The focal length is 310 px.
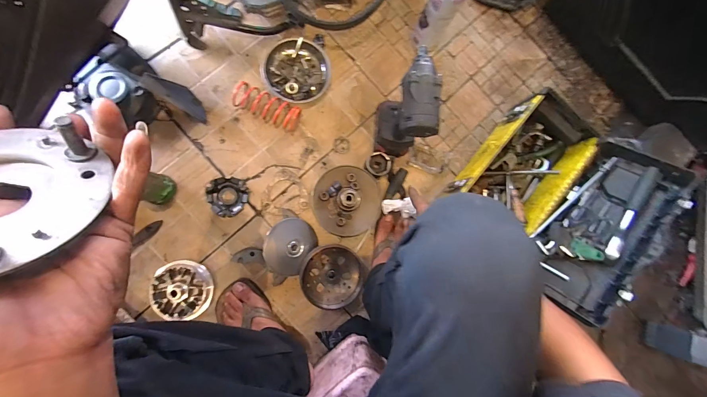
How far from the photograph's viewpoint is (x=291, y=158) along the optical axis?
0.71m

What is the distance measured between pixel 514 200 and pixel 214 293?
2.191 feet

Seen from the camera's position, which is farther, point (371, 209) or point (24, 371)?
point (371, 209)

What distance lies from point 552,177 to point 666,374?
57.5cm

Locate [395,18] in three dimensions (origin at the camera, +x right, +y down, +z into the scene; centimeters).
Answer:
(10.4, -44.4, 77.3)

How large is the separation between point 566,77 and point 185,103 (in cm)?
92.8

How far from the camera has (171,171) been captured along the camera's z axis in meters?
0.67

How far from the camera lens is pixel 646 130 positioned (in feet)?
2.54

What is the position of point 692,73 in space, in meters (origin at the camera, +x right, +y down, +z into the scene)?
(0.716, -0.264, 0.663)

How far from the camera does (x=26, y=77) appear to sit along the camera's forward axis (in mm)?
354

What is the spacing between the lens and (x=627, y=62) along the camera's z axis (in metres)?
0.75

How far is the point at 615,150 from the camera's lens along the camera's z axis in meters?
0.69

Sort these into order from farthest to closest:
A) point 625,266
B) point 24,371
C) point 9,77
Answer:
point 625,266, point 9,77, point 24,371

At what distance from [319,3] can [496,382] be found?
2.672ft

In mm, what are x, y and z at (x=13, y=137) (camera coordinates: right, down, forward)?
(-216, -38, 199)

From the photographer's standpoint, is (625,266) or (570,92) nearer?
(625,266)

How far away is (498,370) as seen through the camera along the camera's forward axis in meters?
0.26

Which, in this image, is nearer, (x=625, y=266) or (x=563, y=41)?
(x=625, y=266)

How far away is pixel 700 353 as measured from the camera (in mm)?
653

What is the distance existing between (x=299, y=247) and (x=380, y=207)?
19.7 cm

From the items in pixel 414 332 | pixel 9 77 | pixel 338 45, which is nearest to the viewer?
pixel 414 332

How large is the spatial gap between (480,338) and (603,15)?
832 mm

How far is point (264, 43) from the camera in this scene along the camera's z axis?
70.8 cm
